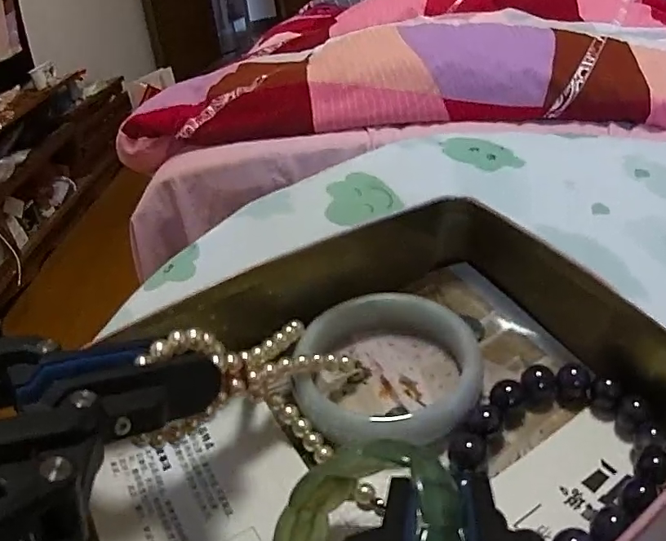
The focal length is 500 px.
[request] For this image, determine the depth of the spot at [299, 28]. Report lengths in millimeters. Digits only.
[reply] 1224
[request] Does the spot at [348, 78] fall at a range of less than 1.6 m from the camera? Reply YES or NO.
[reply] YES
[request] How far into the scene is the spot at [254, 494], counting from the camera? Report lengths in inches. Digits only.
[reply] 6.2
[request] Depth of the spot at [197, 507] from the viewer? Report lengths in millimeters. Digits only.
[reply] 156
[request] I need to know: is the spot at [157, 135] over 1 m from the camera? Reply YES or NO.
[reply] NO
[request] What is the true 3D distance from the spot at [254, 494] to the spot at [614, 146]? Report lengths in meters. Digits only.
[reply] 0.336
